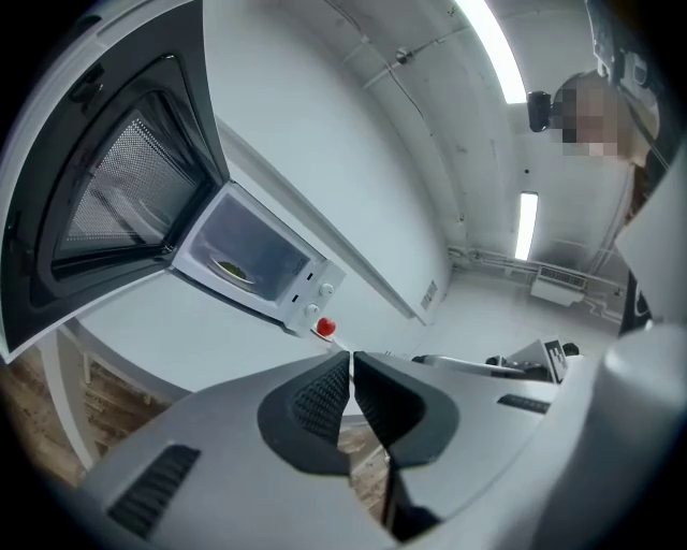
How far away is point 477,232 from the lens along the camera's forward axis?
2580mm

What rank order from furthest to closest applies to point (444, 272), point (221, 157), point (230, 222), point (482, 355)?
point (444, 272) > point (482, 355) > point (230, 222) > point (221, 157)

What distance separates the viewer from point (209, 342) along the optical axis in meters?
0.201

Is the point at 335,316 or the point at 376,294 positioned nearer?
the point at 335,316

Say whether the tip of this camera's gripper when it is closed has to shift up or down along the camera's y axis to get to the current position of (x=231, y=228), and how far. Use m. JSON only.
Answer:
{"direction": "up", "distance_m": 0.169}

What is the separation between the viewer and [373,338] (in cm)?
262.6

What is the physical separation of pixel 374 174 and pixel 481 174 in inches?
64.41

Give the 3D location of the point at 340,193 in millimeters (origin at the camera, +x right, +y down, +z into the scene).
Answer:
(-50, -814, 1524)

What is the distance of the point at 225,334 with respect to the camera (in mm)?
249

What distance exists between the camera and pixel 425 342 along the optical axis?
3.286 meters

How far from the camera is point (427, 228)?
2556 millimetres

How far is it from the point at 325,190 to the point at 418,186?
1.597 m

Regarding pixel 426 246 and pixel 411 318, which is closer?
pixel 426 246

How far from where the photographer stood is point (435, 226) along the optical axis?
269.1cm

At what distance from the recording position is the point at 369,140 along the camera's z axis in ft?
5.035

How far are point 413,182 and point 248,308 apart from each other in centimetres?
257.9

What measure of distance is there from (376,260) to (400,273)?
1.984 feet

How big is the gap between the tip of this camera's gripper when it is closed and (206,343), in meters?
0.242

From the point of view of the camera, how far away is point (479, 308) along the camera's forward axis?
289.2 cm

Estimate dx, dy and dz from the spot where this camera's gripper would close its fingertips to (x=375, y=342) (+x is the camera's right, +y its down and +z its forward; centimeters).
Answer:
(50.2, 111.2, 257.0)

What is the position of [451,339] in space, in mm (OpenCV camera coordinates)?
(2232, 1373, 2955)

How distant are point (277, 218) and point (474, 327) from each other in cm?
392.3

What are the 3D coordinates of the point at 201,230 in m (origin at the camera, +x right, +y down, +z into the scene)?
(-0.334, -0.104, 0.296)

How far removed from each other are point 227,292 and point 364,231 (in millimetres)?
1638

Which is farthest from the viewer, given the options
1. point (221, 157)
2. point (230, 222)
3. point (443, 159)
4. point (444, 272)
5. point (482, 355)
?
point (444, 272)

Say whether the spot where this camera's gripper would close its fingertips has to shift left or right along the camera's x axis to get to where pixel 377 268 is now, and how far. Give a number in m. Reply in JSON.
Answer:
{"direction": "right", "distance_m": 0.399}

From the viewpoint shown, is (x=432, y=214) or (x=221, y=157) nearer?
(x=221, y=157)
